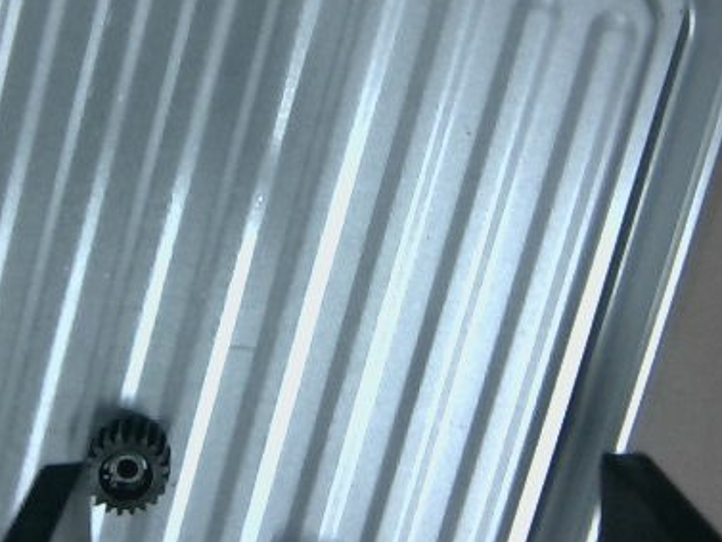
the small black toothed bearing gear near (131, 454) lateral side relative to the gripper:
left
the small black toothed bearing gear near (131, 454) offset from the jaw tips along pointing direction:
0.060 m
